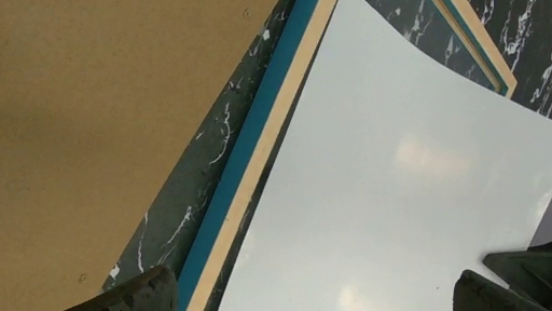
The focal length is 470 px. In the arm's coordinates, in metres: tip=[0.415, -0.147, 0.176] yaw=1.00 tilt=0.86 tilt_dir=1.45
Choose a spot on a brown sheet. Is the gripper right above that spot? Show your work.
Brown sheet: pixel (55, 59)
Where the gripper would land: (101, 143)
Gap right in the image ~ -0.010 m
Gap up in the image ~ 0.043 m
Image right, in the arm's axes = (cos(yaw), sin(yaw)) = (cos(1.00), sin(1.00)) = (0.540, 0.841)
Image up, in the arm's axes = (-sin(yaw), cos(yaw)) = (-0.841, 0.540)
Move = gap right * image right + gap up * image up = -0.010 * (0.540, 0.841) + 0.043 * (-0.841, 0.540) = (-0.042, 0.015) m
Goal = tip + move = (0.415, -0.147) + (-0.042, 0.015) = (0.373, -0.132) m
Length of the move = sqrt((-0.042)**2 + 0.015**2) = 0.045 m
Lined up (within 0.02 m)? 0.045 >= 0.02, so no
